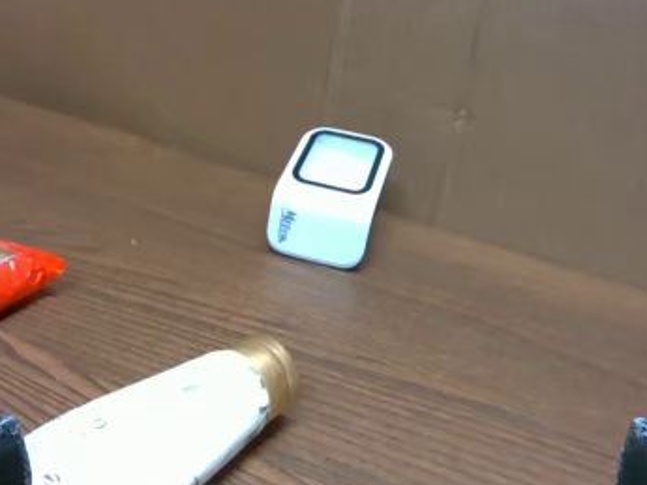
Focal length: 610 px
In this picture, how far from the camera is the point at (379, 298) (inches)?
19.7 in.

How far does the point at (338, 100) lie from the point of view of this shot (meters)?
0.651 m.

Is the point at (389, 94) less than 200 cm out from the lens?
Yep.

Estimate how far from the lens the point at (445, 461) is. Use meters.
0.350 m.

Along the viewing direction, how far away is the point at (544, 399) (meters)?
0.412 m.

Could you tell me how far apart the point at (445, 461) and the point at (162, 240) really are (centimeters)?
31.0 cm.

